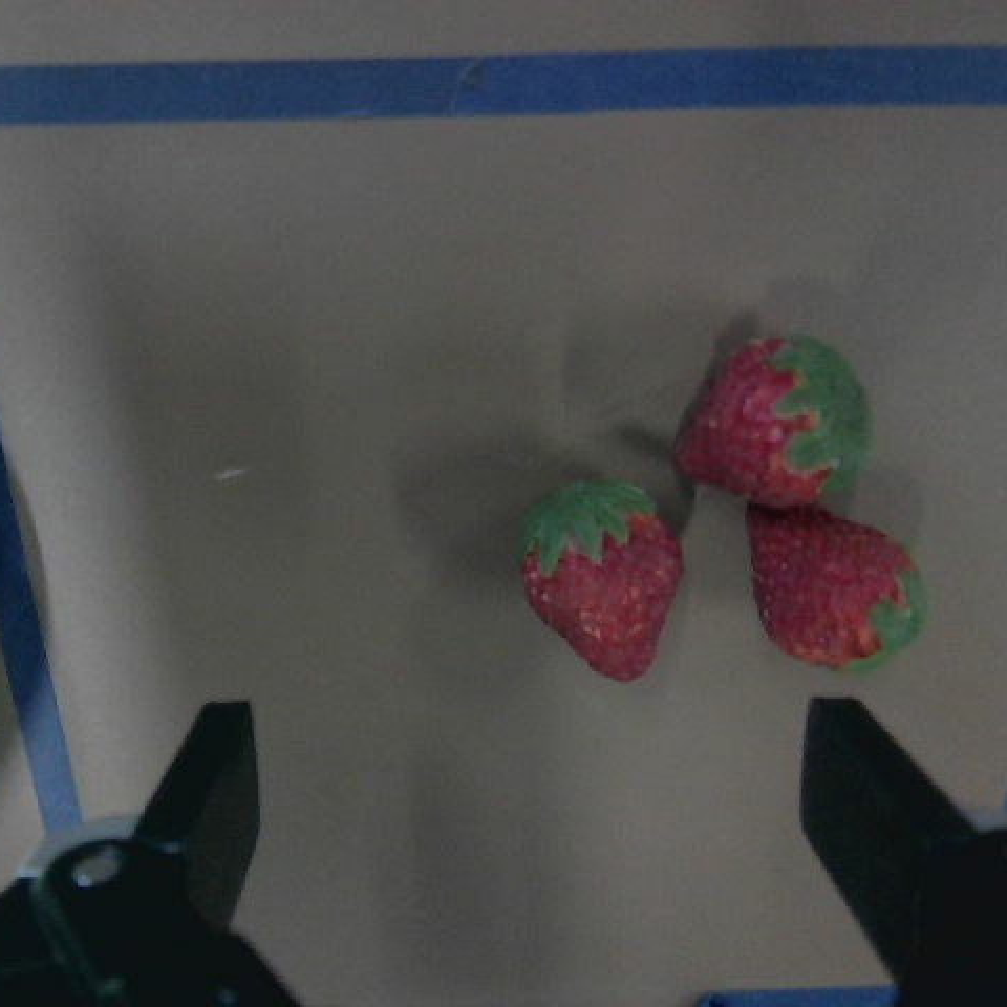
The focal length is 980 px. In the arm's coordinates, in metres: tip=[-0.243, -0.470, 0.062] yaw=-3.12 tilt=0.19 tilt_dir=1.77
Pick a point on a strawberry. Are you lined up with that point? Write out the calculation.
Strawberry: pixel (601, 556)
Where the gripper would land: (505, 572)
Gap right in the image ≈ 0.015 m
Gap up in the image ≈ 0.017 m
Image right, in the arm's axes = (cos(yaw), sin(yaw)) = (cos(-3.12), sin(-3.12)) = (-1.000, -0.022)
Image up, in the arm's axes = (-sin(yaw), cos(yaw)) = (0.022, -1.000)
Move = gap right * image right + gap up * image up = 0.015 * (-1.000, -0.022) + 0.017 * (0.022, -1.000) = (-0.015, -0.017) m
Target = tip + move = (-0.243, -0.470) + (-0.015, -0.017) = (-0.258, -0.487) m
Length of the move = sqrt((-0.015)^2 + (-0.017)^2) = 0.023 m
Lined up (within 0.02 m)? 0.023 >= 0.02, so no
